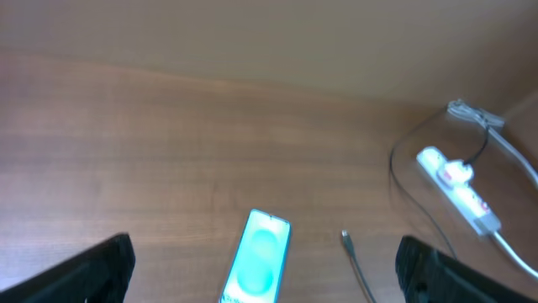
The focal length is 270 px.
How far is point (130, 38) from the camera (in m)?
0.526
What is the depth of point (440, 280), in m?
0.074
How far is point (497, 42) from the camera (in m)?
0.651
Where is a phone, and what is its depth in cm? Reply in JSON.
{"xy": [255, 276], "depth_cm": 36.6}
